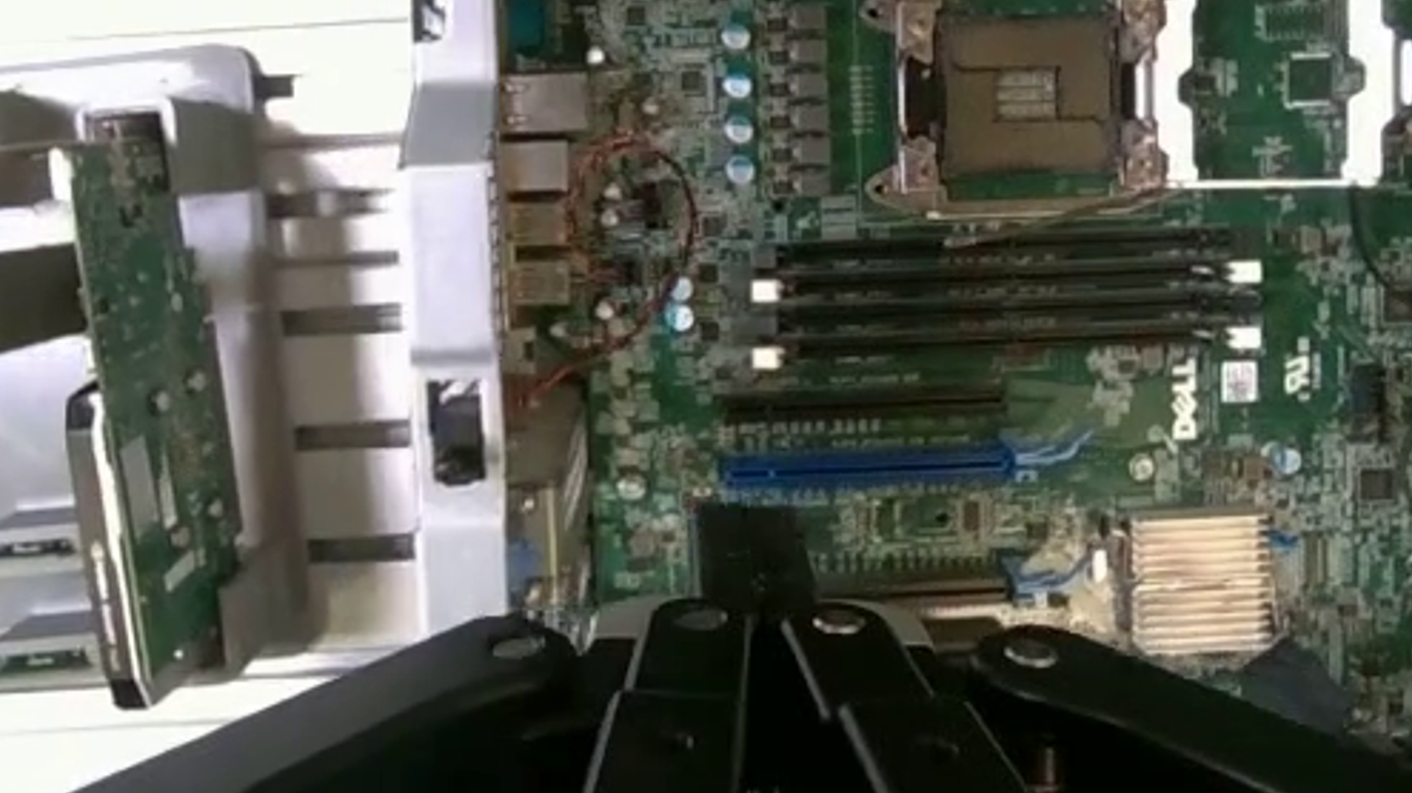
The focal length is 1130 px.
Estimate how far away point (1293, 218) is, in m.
0.359
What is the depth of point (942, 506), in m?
0.366
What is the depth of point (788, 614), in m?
0.118
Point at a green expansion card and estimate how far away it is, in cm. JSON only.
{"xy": [149, 435], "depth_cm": 31.8}
